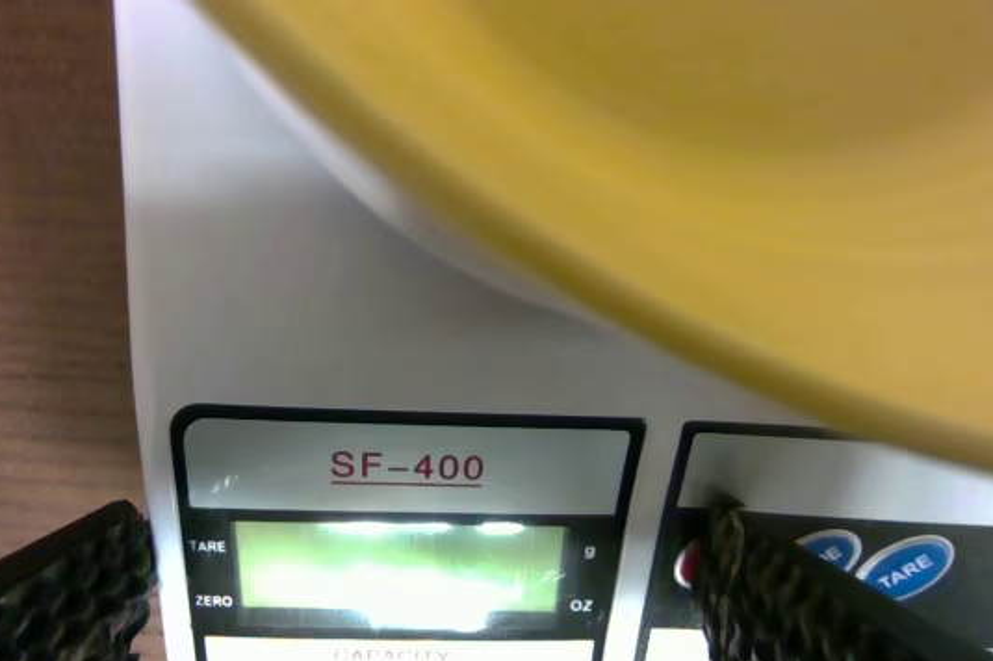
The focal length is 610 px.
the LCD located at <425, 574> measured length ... 2.0 inches
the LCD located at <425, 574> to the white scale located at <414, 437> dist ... 1.0 inches
